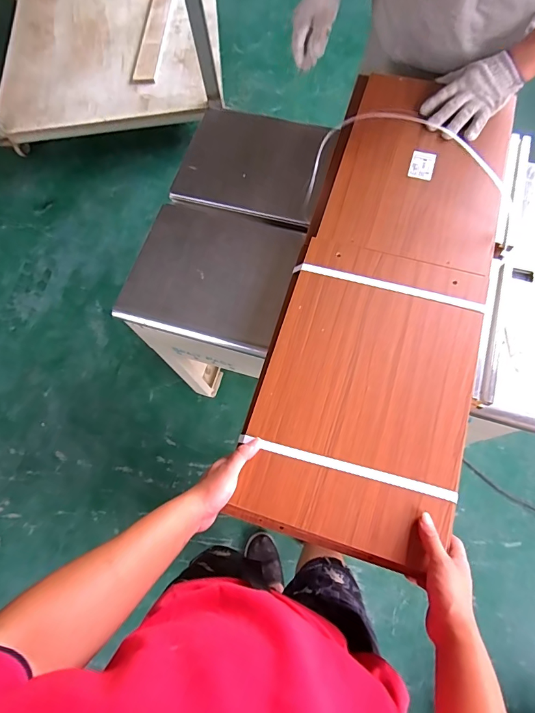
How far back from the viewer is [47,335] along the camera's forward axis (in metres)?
1.630

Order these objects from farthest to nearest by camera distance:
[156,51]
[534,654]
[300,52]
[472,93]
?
1. [156,51]
2. [534,654]
3. [300,52]
4. [472,93]

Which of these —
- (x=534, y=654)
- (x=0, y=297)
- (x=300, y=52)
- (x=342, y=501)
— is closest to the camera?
(x=342, y=501)

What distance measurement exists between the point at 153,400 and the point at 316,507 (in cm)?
108.7

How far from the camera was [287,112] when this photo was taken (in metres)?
1.897

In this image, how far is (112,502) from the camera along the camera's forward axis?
55.19 inches

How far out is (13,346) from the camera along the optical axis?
63.88 inches

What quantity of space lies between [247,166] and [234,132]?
79 millimetres

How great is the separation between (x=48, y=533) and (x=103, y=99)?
1812 mm

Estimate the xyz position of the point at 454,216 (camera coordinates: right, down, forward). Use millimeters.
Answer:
(322, -241, 679)

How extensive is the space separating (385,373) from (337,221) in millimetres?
291

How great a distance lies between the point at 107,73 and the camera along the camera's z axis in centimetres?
184.6

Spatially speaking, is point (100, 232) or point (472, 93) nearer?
point (472, 93)

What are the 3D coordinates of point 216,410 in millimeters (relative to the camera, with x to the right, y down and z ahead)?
(-193, 204, 1488)

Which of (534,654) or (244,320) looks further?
(534,654)

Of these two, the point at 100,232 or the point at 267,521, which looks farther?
the point at 100,232

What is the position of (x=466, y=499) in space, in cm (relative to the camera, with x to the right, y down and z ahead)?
(67.9, 48.8, 134.0)

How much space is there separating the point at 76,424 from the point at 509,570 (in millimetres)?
1585

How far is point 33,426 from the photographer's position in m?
1.506

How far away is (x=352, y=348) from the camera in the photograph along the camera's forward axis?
2.020 ft

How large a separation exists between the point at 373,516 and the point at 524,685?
1.164 metres

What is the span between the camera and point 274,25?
85.01 inches

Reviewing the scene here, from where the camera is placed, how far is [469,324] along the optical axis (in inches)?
24.09
